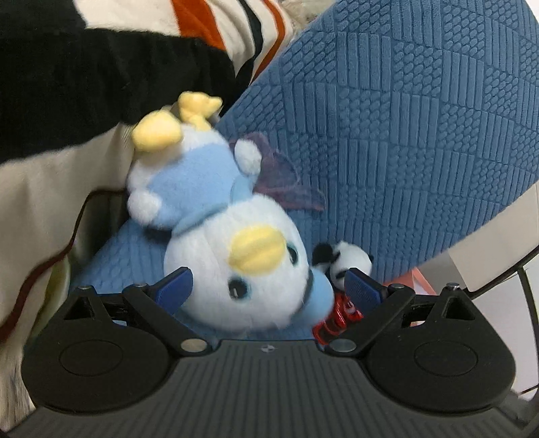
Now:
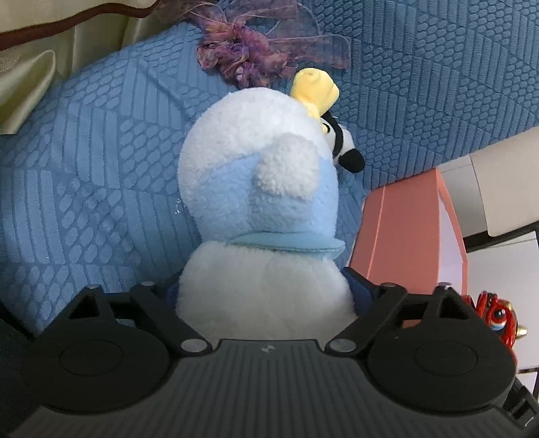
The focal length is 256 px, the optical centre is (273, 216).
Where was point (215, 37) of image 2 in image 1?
hidden
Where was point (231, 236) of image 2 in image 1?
hidden
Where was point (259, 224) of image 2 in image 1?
hidden
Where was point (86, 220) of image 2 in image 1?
hidden
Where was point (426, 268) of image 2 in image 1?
hidden
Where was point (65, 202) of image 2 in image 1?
hidden
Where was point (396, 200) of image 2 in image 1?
hidden
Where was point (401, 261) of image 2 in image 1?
hidden
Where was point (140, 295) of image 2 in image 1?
on the gripper
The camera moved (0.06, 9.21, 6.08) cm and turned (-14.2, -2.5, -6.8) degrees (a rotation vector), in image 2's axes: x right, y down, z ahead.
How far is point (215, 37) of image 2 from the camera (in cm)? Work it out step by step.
Match in image 1: hidden, so can't triangulate
Estimated depth ≈ 22.2 cm
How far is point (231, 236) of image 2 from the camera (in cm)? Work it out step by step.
Match in image 1: hidden, so can't triangulate
Estimated depth ≈ 11.4 cm
